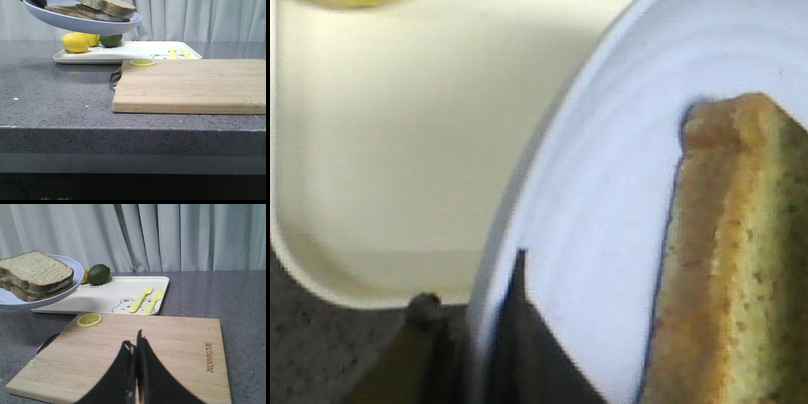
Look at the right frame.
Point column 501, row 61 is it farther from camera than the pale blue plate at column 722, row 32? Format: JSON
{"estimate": true}

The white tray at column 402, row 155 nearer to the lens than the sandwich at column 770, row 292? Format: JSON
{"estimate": false}

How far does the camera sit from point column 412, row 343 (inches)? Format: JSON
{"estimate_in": 4.2}

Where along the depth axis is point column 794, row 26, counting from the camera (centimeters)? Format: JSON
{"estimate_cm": 19.5}

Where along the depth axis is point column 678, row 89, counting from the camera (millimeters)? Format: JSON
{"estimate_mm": 184}

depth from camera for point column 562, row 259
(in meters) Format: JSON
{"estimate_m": 0.159}

